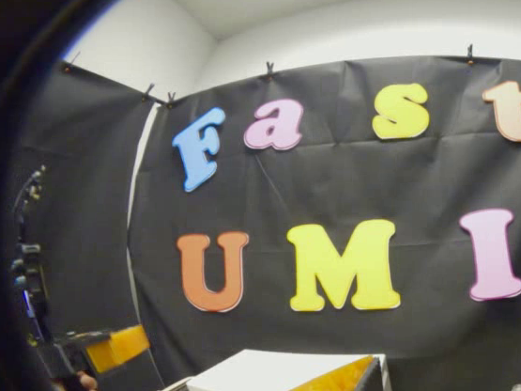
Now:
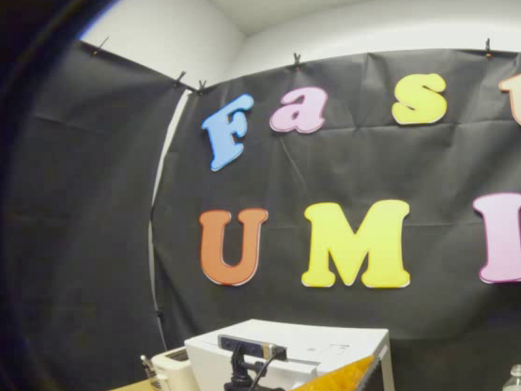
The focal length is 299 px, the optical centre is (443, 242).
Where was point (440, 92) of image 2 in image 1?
[422, 103]
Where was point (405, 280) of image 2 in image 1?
[395, 301]
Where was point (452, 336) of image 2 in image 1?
[446, 352]
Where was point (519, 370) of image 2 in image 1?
[519, 390]
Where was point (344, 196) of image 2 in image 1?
[327, 217]
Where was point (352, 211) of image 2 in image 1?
[336, 231]
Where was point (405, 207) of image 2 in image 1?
[390, 226]
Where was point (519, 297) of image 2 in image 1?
[509, 311]
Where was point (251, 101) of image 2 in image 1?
[222, 116]
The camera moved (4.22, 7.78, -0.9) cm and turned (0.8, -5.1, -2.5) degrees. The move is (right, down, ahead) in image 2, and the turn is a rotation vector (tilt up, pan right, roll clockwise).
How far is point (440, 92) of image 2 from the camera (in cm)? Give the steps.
Match in image 1: (422, 103)
Lens distortion: too large to triangulate
Estimated depth ≈ 97.2 cm
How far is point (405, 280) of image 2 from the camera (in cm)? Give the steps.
Match in image 1: (395, 301)
Lens distortion: too large to triangulate
Estimated depth ≈ 89.8 cm
